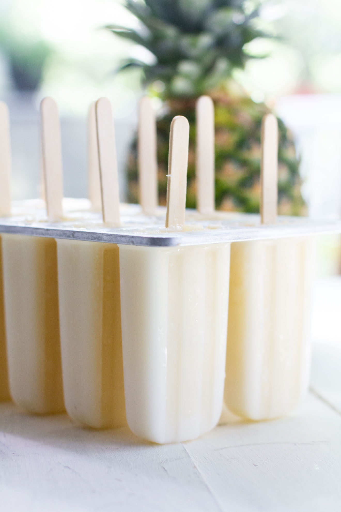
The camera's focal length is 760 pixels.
**How far is the wooden popsicle stick at pixel (108, 162) from point (123, 436)? Tell me briefly.**
I'd say 132 mm.

**How much distance separates the camera from the popsicle mold at pixel (173, 338)? Tell me briefly.**
I'd say 347 mm.

**Ranking the wooden popsicle stick at pixel (108, 162) and point (206, 205) by distance from the camera, which comes out farther? Tell me briefly.**
It's point (206, 205).

**How far does the pale yellow frozen pop at pixel (92, 305) lie from the point of view of this shot? Tell me briefly.**
Close to 364 mm.

**Distance, the pale yellow frozen pop at pixel (92, 305) to the popsicle mold at pixel (173, 338)? Tell me briefly.**
Best guess: 45 mm.

